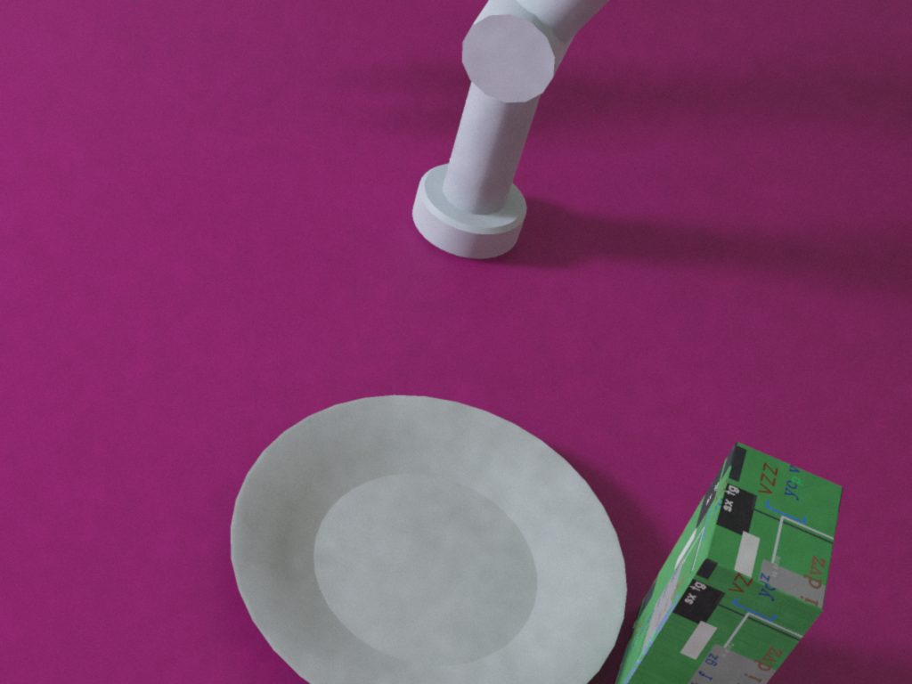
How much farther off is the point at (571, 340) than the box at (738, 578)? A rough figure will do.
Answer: By about 0.36 meters.
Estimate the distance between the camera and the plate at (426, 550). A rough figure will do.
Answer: Approximately 0.82 meters.
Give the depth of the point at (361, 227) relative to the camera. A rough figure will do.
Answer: The depth is 1.05 meters.
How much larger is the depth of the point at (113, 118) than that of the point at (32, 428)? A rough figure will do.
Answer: That's about 0.25 meters.
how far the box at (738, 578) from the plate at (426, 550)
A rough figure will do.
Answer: Looks like 0.24 meters.
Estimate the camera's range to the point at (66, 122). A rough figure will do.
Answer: 1.06 meters.
